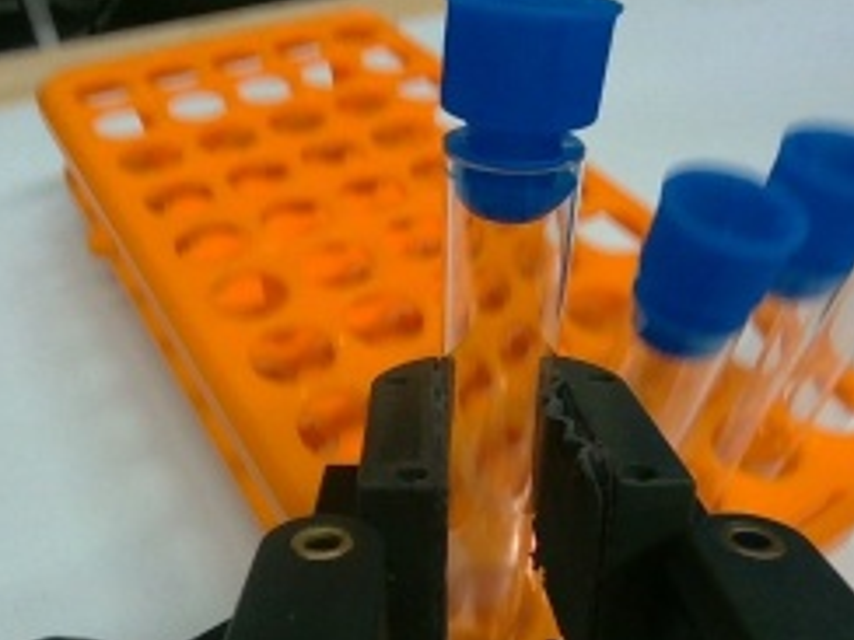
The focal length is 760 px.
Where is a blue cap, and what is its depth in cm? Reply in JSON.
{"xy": [726, 236], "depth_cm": 8.1}
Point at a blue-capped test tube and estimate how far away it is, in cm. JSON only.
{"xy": [848, 176], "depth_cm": 9.6}
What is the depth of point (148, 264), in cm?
18.1
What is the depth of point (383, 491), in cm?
7.5
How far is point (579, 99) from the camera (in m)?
0.064
